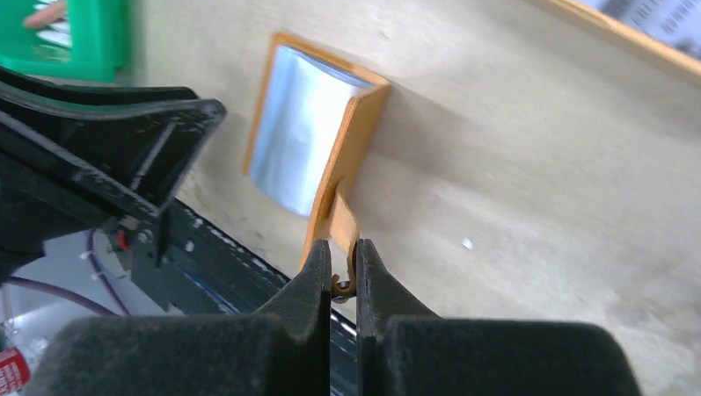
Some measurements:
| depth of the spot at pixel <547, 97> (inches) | 7.0 |
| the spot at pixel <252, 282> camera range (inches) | 12.3 |
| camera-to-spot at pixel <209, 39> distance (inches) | 11.1 |
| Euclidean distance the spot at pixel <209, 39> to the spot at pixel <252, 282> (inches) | 7.5 |
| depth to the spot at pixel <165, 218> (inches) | 14.1 |
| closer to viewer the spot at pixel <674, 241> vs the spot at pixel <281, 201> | spot at pixel <674, 241> |
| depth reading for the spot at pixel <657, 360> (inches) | 6.9 |
